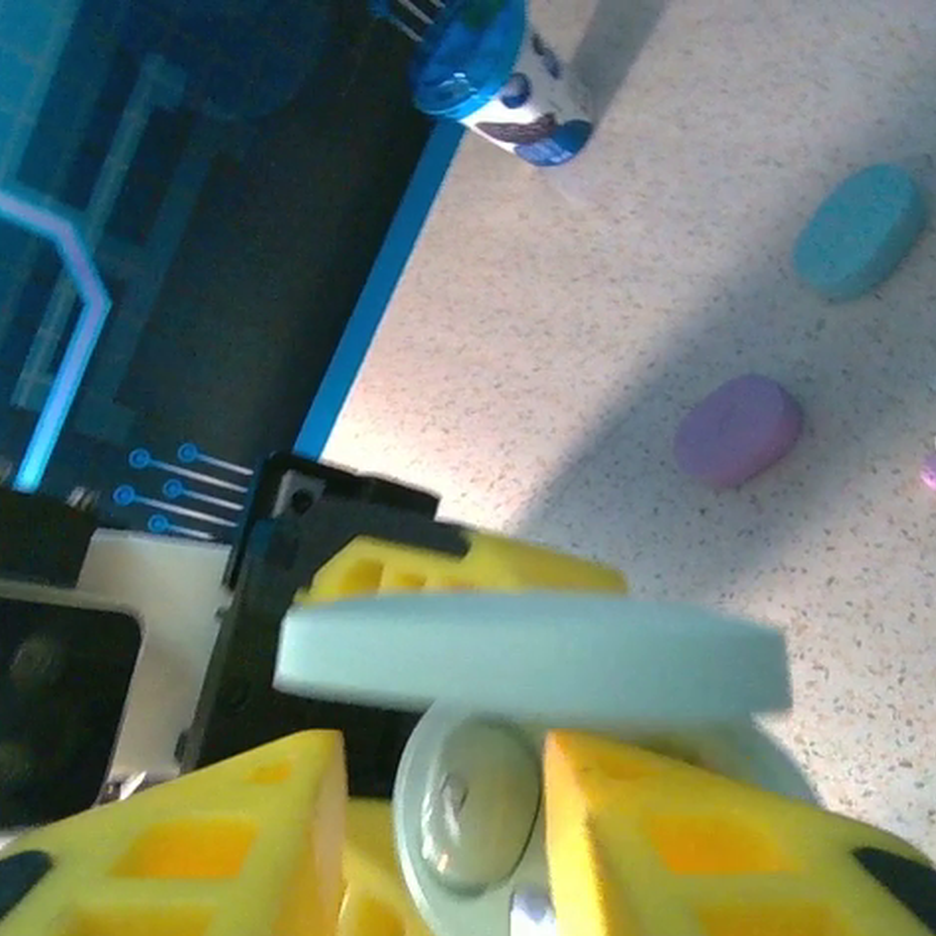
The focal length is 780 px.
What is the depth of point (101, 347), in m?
0.646
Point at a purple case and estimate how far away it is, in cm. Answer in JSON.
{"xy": [737, 430], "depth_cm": 36.0}
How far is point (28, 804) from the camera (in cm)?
13.1
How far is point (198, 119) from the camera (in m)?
0.626
